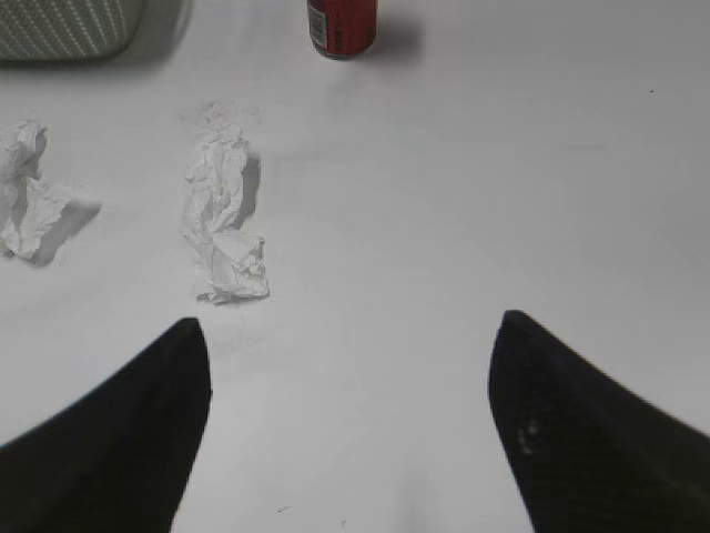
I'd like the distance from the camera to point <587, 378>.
Point <587, 378> has a depth from the camera of 91 mm.
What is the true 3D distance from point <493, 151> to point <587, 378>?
Straight-line distance, point <493, 151> to point <587, 378>: 330 mm.
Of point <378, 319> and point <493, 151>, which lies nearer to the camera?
Of point <493, 151> and point <378, 319>, the one nearer the lens is point <378, 319>.
